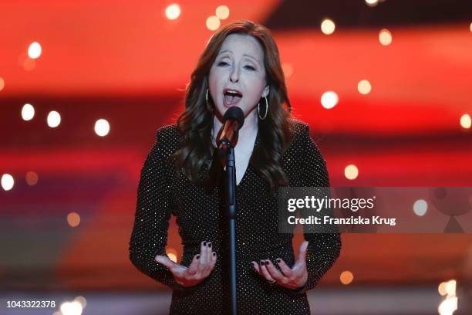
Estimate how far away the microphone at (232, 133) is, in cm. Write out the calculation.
Edge pixels: (238, 107), (222, 154)
Physical size across the line of sight ≈ 11.0 cm
Apparent size = √((238 − 222)² + (154 − 107)²) = 50 px
Focal length ≈ 5400 px
Distance from the camera = focal length × physical size / apparent size = 5400 × 11.0 / 50 = 1188.0 cm
